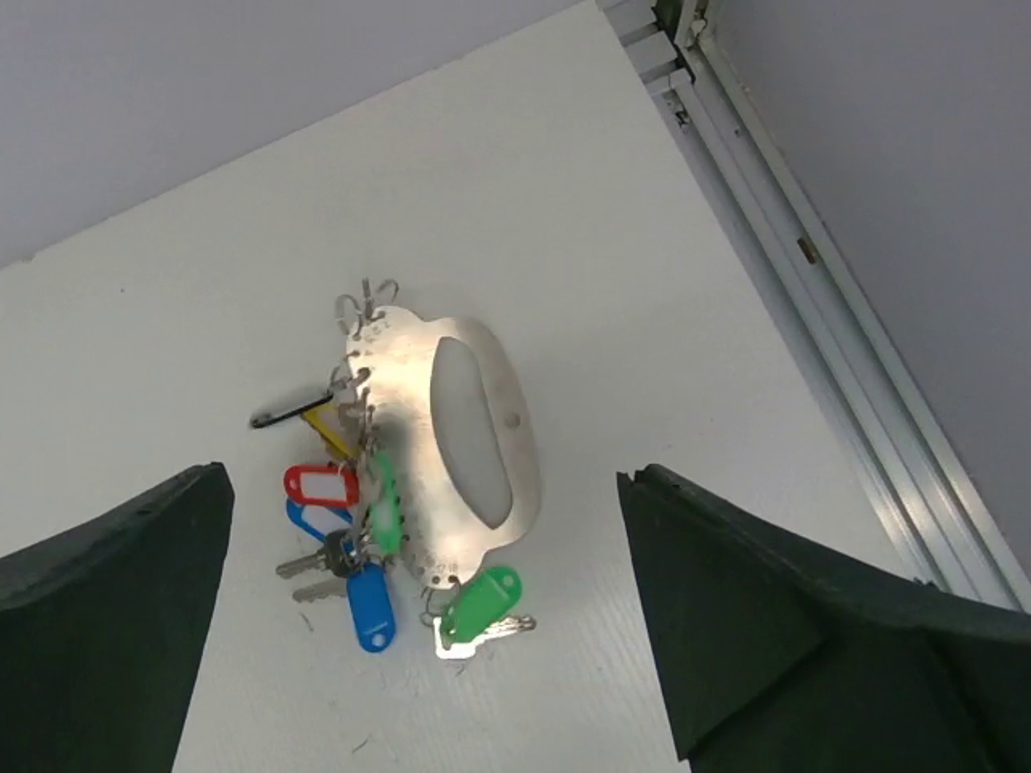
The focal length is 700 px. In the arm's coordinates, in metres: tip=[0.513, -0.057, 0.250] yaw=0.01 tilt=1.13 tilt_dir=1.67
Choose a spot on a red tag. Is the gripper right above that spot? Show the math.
Red tag: at (321, 485)
Spot straight below the gripper: (513, 527)
Gap right in the picture ≈ -0.107 m
Gap up in the picture ≈ 0.024 m
Picture right, in the arm's axes = (cos(yaw), sin(yaw)) = (cos(0.01), sin(0.01)) = (1.000, 0.010)
Picture up, in the arm's axes = (-sin(yaw), cos(yaw)) = (-0.010, 1.000)
Move = gap right × picture right + gap up × picture up = -0.107 × (1.000, 0.010) + 0.024 × (-0.010, 1.000) = (-0.107, 0.023) m
Target = tip + move = (0.513, -0.057) + (-0.107, 0.023) = (0.406, -0.034) m
Length of the move = √((-0.107)² + 0.023²) = 0.109 m
Lined up (within 0.02 m)? 0.109 ≥ 0.02, so no
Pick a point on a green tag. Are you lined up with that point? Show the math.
Green tag: at (479, 601)
Spot straight below the gripper: (513, 527)
Gap right in the picture ≈ -0.018 m
Gap up in the picture ≈ -0.038 m
Picture right, in the arm's axes = (cos(yaw), sin(yaw)) = (cos(0.01), sin(0.01)) = (1.000, 0.010)
Picture up, in the arm's axes = (-sin(yaw), cos(yaw)) = (-0.010, 1.000)
Move = gap right × picture right + gap up × picture up = -0.018 × (1.000, 0.010) + (-0.038) × (-0.010, 1.000) = (-0.018, -0.038) m
Target = tip + move = (0.513, -0.057) + (-0.018, -0.038) = (0.495, -0.095) m
Length of the move = √((-0.018)² + (-0.038)²) = 0.042 m
Lined up (within 0.02 m)? 0.042 ≥ 0.02, so no
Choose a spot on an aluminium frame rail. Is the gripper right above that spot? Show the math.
Aluminium frame rail: at (843, 388)
Spot straight below the gripper: (513, 527)
Gap right in the picture ≈ 0.185 m
Gap up in the picture ≈ 0.076 m
Picture right, in the arm's axes = (cos(yaw), sin(yaw)) = (cos(0.01), sin(0.01)) = (1.000, 0.010)
Picture up, in the arm's axes = (-sin(yaw), cos(yaw)) = (-0.010, 1.000)
Move = gap right × picture right + gap up × picture up = 0.185 × (1.000, 0.010) + 0.076 × (-0.010, 1.000) = (0.184, 0.078) m
Target = tip + move = (0.513, -0.057) + (0.184, 0.078) = (0.697, 0.021) m
Length of the move = √(0.184² + 0.078²) = 0.200 m
Lined up (within 0.02 m)? 0.200 ≥ 0.02, so no
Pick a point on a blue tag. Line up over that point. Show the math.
Blue tag: at (369, 606)
Spot straight below the gripper: (513, 527)
Gap right in the picture ≈ -0.076 m
Gap up in the picture ≈ -0.041 m
Picture right, in the arm's axes = (cos(yaw), sin(yaw)) = (cos(0.01), sin(0.01)) = (1.000, 0.010)
Picture up, in the arm's axes = (-sin(yaw), cos(yaw)) = (-0.010, 1.000)
Move = gap right × picture right + gap up × picture up = -0.076 × (1.000, 0.010) + (-0.041) × (-0.010, 1.000) = (-0.076, -0.042) m
Target = tip + move = (0.513, -0.057) + (-0.076, -0.042) = (0.437, -0.099) m
Length of the move = √((-0.076)² + (-0.042)²) = 0.087 m
Lined up before moving (within 0.02 m)? 0.087 ≥ 0.02, so no
